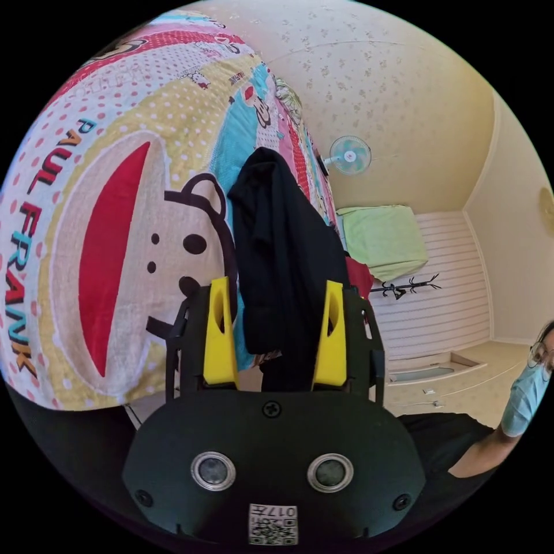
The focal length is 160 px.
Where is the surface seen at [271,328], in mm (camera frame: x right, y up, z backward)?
(-11, -59, -210)

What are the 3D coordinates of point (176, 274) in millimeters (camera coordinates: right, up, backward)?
(-95, 8, -132)

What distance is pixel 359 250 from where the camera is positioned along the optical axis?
86.00 inches

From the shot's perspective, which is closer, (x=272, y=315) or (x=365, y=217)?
(x=272, y=315)

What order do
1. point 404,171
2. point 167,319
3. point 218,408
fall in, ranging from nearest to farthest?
point 218,408 → point 167,319 → point 404,171

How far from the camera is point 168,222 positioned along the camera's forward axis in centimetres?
12.6

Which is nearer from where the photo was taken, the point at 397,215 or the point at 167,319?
the point at 167,319

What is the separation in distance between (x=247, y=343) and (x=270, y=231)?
0.513ft

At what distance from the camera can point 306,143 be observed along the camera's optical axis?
1.05m

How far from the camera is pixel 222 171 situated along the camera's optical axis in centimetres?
19.7

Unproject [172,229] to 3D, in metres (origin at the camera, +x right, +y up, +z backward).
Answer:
(-0.102, 0.051, -0.130)

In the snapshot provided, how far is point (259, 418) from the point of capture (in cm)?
4.3

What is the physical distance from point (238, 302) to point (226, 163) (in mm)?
216

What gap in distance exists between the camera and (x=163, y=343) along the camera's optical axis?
0.11 m

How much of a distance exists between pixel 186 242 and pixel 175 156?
0.350 ft

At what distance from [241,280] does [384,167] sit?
7.900 feet

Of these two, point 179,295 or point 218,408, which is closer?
point 218,408

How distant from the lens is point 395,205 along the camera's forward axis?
6.850 feet

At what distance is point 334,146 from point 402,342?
9.371 ft

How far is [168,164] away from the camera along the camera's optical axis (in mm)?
120

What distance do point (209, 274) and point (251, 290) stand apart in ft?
0.23

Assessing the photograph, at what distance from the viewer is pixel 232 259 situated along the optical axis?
0.21 metres

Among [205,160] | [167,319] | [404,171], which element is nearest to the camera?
[167,319]
